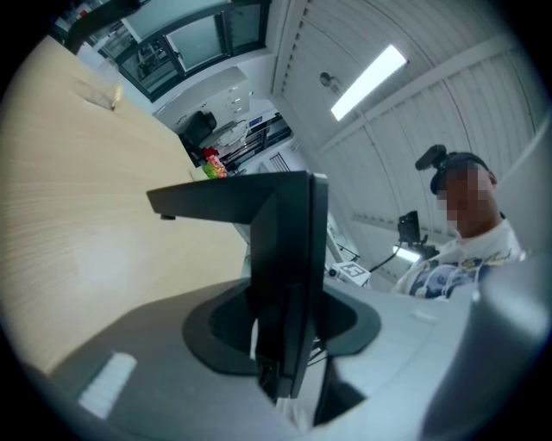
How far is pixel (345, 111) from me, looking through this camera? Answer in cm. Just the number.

121.3

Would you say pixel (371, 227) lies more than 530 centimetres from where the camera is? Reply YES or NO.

NO.

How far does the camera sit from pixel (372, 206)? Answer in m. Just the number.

2.237

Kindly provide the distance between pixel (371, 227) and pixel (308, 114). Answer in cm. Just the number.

265.8

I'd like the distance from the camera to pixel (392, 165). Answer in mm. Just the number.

1402

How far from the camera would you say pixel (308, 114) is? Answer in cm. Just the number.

219.8

